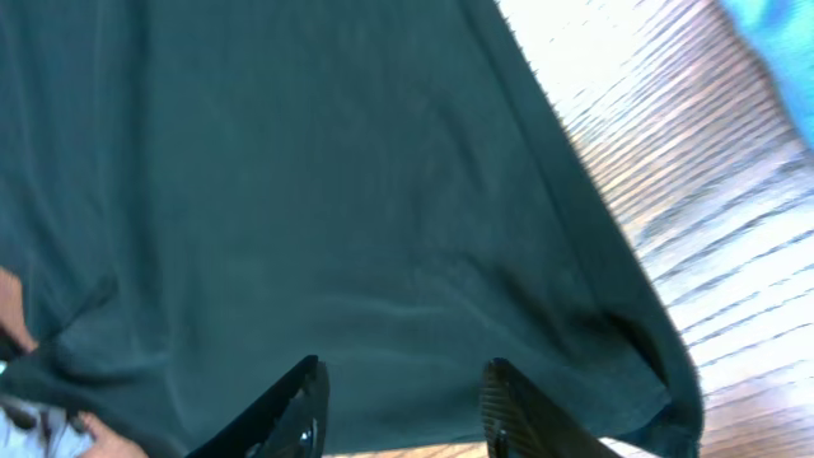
What's the sideways correction so the jaws line up with the dark fabric at (298, 190)?
5.9 cm to the left

How much reach is still needed along the approach axis to get level with the dark fabric at (298, 190)?
Approx. 14.5 cm

